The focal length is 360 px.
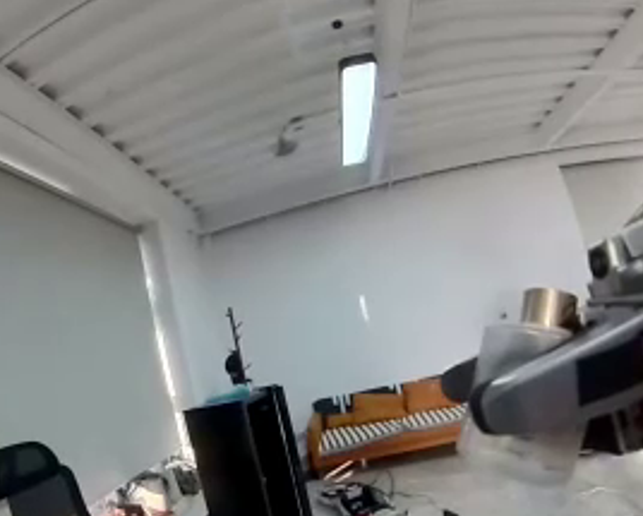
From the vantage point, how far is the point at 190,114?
2495mm

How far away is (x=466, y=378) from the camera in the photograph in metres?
0.209

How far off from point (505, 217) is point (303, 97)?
2.605 m

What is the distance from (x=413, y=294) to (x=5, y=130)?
368.0cm

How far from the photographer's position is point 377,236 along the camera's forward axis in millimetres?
4034

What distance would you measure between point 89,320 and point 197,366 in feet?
3.901

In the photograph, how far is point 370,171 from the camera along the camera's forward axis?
387.0cm

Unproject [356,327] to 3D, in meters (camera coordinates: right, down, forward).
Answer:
(0.377, 0.719, 3.808)

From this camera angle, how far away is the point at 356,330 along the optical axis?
3801 mm

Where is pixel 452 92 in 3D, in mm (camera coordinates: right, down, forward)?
(1110, -1415, 3097)

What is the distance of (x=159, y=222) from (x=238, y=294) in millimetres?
1211

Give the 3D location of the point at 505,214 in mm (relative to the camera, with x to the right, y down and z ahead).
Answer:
(2030, -535, 4054)

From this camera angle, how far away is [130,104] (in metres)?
2.163

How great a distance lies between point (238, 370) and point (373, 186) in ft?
8.118

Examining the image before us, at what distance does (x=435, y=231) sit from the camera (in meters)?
4.028

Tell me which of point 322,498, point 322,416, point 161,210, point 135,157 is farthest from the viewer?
point 322,416

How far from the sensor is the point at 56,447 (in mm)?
1356

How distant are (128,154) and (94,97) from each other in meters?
0.708

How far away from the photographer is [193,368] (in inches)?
113.10

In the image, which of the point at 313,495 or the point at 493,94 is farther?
the point at 493,94

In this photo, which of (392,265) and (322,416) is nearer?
(322,416)

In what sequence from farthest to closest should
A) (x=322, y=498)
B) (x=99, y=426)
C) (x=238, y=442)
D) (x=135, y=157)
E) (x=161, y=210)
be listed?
(x=161, y=210), (x=135, y=157), (x=322, y=498), (x=99, y=426), (x=238, y=442)

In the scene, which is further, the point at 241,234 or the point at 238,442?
the point at 241,234
